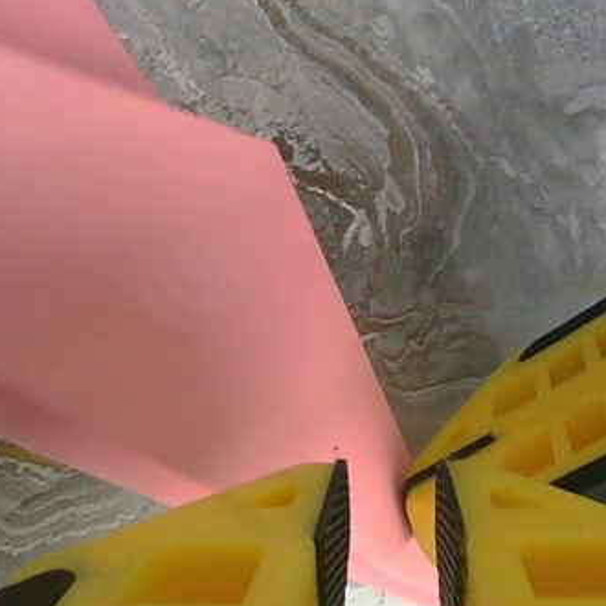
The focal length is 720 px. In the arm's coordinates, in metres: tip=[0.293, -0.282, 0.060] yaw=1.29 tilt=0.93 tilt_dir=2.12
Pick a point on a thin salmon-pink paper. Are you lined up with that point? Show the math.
Thin salmon-pink paper: at (39, 252)
Where the gripper would land, going straight down: (246, 471)
Offset right in the image ≈ -0.038 m
Offset up in the image ≈ 0.032 m
Image right, in the arm's axes = (cos(yaw), sin(yaw)) = (cos(1.29), sin(1.29)) = (0.277, 0.961)
Image up, in the arm's axes = (-sin(yaw), cos(yaw)) = (-0.961, 0.277)
Move = offset right × image right + offset up × image up = -0.038 × (0.277, 0.961) + 0.032 × (-0.961, 0.277) = (-0.041, -0.028) m
Goal = tip + move = (0.293, -0.282) + (-0.041, -0.028) = (0.252, -0.310) m
Length of the move = √((-0.041)² + (-0.028)²) = 0.050 m
Lined up (within 0.02 m)? 0.050 ≥ 0.02, so no
